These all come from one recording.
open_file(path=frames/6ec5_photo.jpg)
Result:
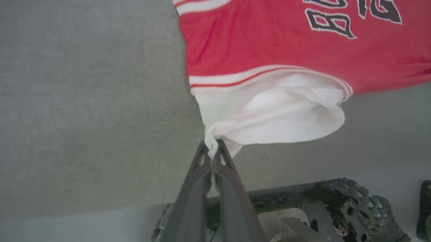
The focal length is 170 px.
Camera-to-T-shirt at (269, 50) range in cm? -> 17.7
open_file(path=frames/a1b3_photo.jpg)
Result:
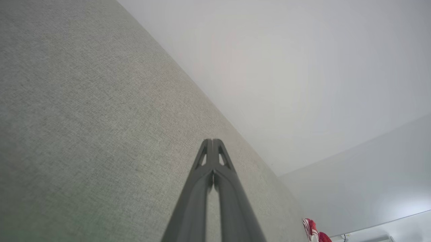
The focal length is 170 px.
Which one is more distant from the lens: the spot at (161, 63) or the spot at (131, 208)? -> spot at (161, 63)
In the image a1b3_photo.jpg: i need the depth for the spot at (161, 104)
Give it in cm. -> 26.6
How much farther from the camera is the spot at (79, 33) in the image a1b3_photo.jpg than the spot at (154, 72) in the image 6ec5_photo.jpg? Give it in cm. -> 5.1
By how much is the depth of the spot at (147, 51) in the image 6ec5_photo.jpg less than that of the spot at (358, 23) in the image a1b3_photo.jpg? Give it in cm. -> 25.5
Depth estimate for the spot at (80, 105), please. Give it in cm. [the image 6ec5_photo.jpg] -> 15.8
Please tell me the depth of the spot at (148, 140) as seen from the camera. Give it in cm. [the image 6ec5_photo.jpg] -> 17.1
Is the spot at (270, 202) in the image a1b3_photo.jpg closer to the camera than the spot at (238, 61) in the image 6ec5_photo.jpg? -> no
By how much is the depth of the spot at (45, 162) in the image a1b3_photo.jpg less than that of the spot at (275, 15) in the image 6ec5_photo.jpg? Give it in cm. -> 4.7
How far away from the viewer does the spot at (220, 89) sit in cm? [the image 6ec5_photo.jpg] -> 16.7
